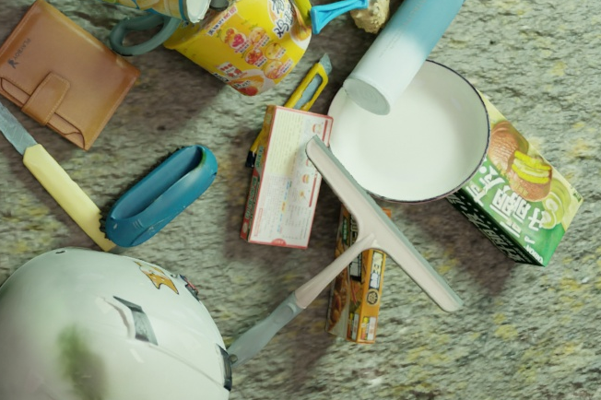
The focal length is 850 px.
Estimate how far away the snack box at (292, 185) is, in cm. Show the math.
Edge pixels: (299, 110), (273, 245)
Actual size across the view ≈ 15.7 cm
Size in the image = √((299 - 273)² + (245 - 110)²) = 137 px
Depth = focal length × actual size / size in the image = 850 × 15.7 / 137 = 97.4 cm
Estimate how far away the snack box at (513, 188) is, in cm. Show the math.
Edge pixels: (478, 92), (581, 199)
Actual size across the view ≈ 19.1 cm
Size in the image = √((581 - 478)² + (199 - 92)²) = 149 px
Depth = focal length × actual size / size in the image = 850 × 19.1 / 149 = 109.0 cm
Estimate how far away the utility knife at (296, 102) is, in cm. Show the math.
Edge pixels: (331, 62), (247, 166)
Actual size across the view ≈ 15.6 cm
Size in the image = √((331 - 247)² + (166 - 62)²) = 134 px
Depth = focal length × actual size / size in the image = 850 × 15.6 / 134 = 99.0 cm
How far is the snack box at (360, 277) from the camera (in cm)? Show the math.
Edge pixels: (347, 210), (331, 334)
Actual size across the view ≈ 14.6 cm
Size in the image = √((347 - 331)² + (334 - 210)²) = 125 px
Depth = focal length × actual size / size in the image = 850 × 14.6 / 125 = 99.3 cm
